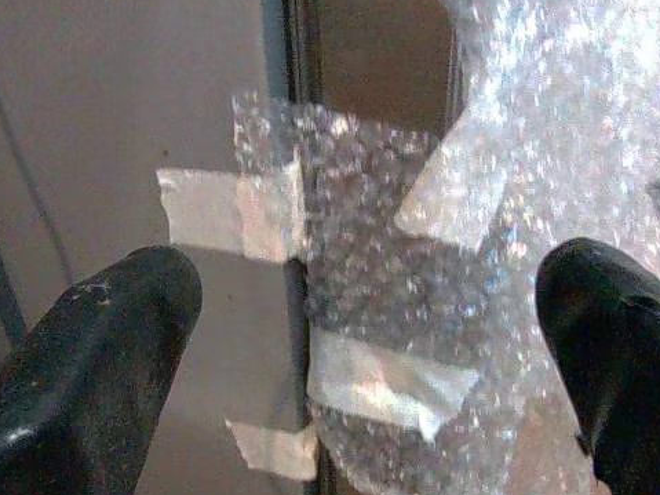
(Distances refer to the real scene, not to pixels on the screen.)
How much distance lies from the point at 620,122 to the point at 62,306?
161 mm

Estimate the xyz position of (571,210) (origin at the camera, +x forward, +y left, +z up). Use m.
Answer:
(0.174, -0.075, 0.012)

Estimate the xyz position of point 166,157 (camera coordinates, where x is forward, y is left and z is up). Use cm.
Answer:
(21.8, 6.3, 3.5)

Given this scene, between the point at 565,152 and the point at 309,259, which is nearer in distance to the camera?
the point at 565,152

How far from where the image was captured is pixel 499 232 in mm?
173

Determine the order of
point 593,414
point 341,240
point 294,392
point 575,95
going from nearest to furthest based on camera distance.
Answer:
point 593,414, point 575,95, point 341,240, point 294,392

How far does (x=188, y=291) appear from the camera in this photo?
97mm

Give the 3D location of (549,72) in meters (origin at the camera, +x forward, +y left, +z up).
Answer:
(0.154, -0.060, 0.048)

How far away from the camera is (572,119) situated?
0.161 meters

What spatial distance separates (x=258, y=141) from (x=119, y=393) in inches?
5.51

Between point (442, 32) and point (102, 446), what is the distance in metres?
0.137

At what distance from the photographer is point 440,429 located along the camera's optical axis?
207 mm

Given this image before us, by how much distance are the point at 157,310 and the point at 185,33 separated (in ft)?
0.449

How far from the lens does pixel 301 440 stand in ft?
0.901

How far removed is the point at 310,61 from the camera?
183mm

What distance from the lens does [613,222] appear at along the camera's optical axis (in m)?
0.183

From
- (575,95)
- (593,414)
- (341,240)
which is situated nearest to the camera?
(593,414)

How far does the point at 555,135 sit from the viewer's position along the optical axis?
0.530 feet

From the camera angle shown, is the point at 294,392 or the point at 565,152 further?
the point at 294,392

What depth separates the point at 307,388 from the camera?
0.828 feet

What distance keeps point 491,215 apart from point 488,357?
5.4 centimetres

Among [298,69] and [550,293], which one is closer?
[550,293]

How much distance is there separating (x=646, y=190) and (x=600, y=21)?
0.062 m
